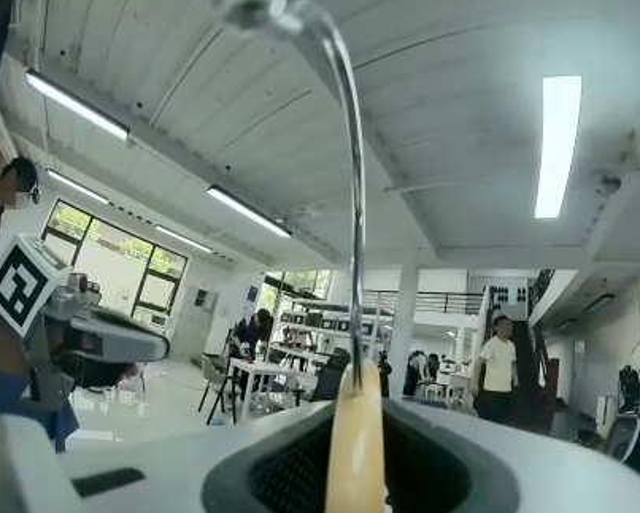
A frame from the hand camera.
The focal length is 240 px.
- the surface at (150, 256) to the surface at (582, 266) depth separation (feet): 11.7
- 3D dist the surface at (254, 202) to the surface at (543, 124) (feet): 10.1
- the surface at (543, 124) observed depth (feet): 2.7
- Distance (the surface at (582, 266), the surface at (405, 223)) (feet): 7.6
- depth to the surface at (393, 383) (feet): 9.2
